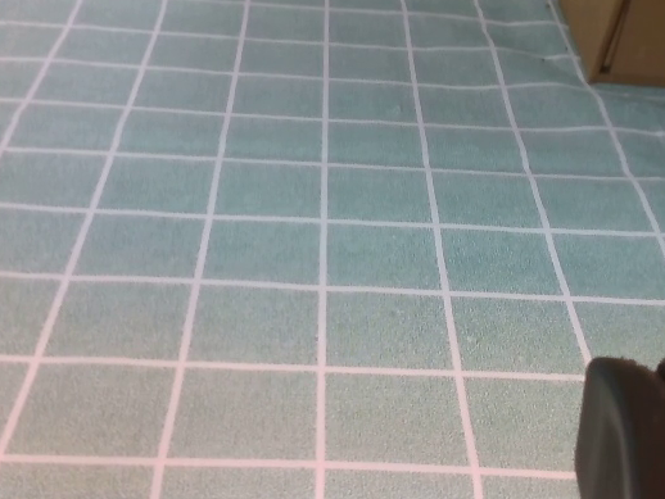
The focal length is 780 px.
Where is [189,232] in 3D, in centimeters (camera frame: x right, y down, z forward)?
(-5.6, -0.7, 30.6)

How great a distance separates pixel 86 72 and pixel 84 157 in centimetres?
7.1

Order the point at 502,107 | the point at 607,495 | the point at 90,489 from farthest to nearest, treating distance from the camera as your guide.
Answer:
the point at 502,107 → the point at 90,489 → the point at 607,495

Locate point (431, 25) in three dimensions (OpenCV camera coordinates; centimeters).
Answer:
(5.7, -12.9, 44.7)

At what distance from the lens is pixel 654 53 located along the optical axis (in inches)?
15.46

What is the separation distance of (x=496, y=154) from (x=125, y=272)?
172 millimetres

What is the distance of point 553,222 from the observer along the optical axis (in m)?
0.321

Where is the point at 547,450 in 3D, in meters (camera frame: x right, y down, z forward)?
(0.066, 0.062, 0.239)

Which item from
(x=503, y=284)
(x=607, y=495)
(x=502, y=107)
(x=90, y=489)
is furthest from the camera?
(x=502, y=107)

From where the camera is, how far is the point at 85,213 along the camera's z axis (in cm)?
31.2

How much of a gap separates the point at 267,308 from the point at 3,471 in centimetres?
9.7

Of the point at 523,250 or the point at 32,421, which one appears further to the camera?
the point at 523,250

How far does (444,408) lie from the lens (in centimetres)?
24.9

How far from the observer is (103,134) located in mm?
352

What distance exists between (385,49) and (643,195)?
0.527ft

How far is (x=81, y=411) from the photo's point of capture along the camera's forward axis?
0.243 m

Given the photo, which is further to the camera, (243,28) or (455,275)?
(243,28)

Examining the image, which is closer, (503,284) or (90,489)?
(90,489)

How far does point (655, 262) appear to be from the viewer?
0.306 metres

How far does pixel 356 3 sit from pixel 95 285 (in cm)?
25.9

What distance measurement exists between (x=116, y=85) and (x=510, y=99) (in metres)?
0.194

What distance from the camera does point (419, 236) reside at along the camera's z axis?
310 millimetres

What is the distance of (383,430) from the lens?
0.242 meters
